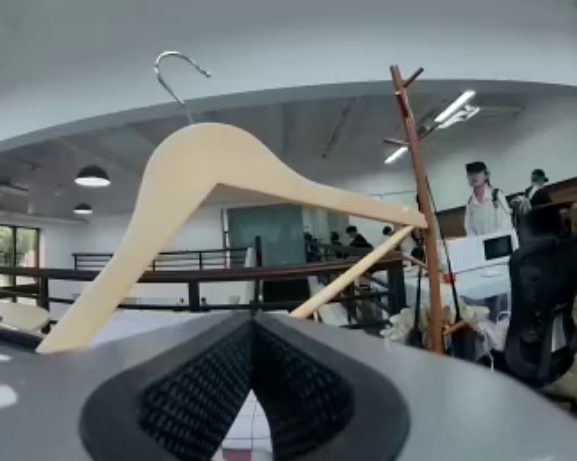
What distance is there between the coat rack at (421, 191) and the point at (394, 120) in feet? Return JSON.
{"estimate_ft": 16.5}

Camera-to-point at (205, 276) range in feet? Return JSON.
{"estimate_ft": 5.2}

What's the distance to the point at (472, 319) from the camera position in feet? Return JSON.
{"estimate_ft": 2.7}

